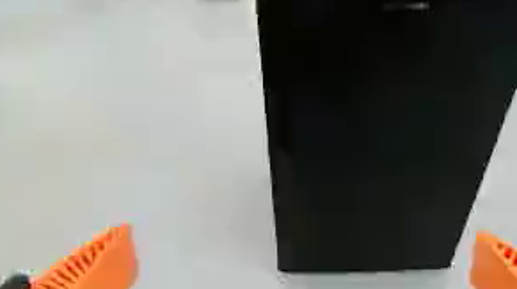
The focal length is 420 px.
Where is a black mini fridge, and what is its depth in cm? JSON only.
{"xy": [400, 11], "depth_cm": 66.5}
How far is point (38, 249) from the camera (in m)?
1.170
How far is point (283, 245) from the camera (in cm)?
104.6
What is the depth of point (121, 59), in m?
1.987
